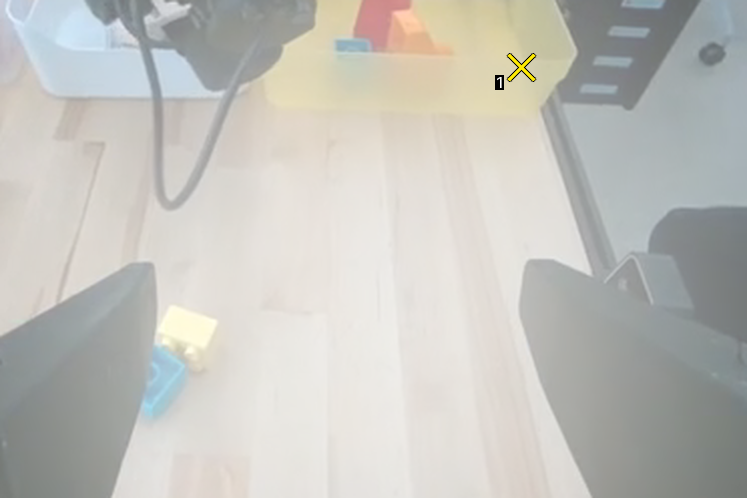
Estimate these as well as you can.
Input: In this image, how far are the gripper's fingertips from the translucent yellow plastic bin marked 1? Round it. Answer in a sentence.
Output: The distance from the fingertips to the translucent yellow plastic bin marked 1 is 0.45 meters.
